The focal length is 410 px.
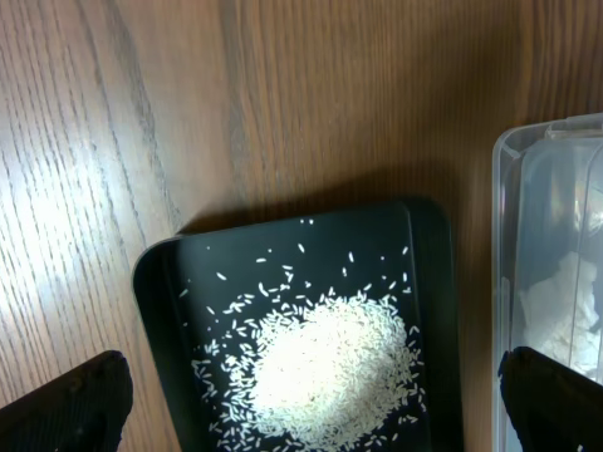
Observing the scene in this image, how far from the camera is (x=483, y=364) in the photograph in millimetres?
321

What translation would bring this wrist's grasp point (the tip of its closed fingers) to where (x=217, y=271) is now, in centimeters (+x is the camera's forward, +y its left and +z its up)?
(17.6, 5.7, 0.4)

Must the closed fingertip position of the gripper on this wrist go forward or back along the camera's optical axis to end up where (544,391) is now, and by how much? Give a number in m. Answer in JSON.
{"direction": "back", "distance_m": 0.018}

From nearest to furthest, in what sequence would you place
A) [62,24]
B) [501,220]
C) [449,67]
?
1. [62,24]
2. [449,67]
3. [501,220]

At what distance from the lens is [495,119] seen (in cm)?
27.5

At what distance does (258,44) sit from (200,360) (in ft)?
0.692

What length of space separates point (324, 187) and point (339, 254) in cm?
4.7

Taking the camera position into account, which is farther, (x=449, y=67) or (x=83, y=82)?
(x=449, y=67)

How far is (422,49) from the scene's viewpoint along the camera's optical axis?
258 millimetres

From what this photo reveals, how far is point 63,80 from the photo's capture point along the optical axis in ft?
0.770

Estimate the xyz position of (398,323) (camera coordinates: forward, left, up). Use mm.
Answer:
(299, -72, -72)

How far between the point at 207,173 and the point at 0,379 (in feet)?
0.639

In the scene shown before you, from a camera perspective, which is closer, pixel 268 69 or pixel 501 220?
pixel 268 69

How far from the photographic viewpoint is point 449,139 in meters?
0.274

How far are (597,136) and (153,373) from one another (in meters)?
0.318

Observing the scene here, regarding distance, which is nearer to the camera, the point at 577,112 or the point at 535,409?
the point at 535,409

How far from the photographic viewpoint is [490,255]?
11.78 inches

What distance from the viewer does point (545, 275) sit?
27.0 centimetres

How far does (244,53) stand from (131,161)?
0.309ft

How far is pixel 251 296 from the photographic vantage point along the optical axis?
10.96 inches

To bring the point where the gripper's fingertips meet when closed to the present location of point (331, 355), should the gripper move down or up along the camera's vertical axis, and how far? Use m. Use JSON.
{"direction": "down", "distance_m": 0.061}

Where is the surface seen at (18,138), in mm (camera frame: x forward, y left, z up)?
(239, 164, 51)

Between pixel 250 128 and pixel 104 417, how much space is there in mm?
197

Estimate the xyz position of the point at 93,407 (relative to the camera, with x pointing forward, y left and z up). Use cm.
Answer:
(8.1, 4.1, -3.6)

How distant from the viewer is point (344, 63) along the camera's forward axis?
253 mm

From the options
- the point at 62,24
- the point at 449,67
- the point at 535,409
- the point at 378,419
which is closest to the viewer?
the point at 535,409

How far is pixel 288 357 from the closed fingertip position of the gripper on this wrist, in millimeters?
207
